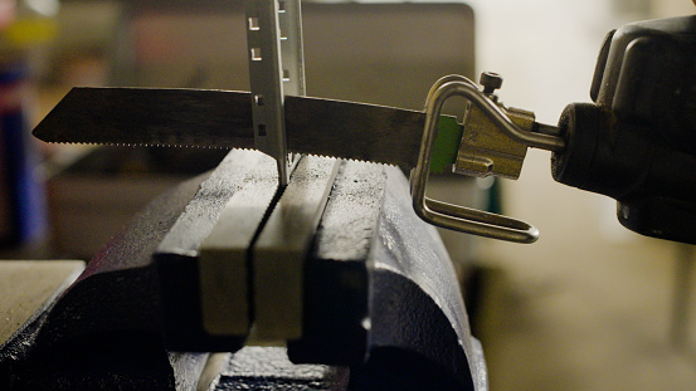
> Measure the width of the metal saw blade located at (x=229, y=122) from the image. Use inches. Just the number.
0.7
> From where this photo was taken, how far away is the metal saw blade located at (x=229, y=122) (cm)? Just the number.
32.5
